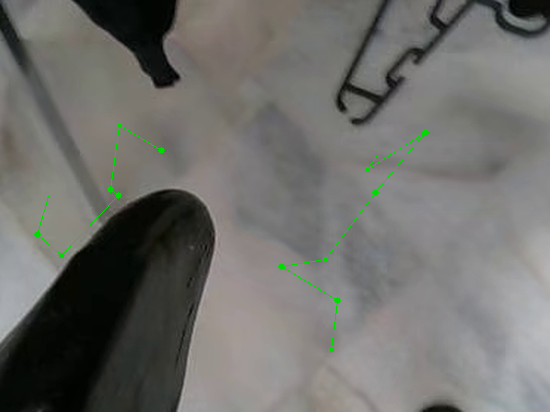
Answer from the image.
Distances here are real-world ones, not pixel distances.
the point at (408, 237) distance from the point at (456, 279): 6.8 cm.
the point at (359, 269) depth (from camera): 64.9 cm.
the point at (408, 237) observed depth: 63.8 cm.
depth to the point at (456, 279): 61.9 cm.
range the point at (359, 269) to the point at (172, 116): 29.6 cm.
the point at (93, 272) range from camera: 7.3 cm.
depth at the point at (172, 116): 73.2 cm.
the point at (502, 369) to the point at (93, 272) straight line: 60.4 cm.
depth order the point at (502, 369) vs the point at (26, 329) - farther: The point at (502, 369).
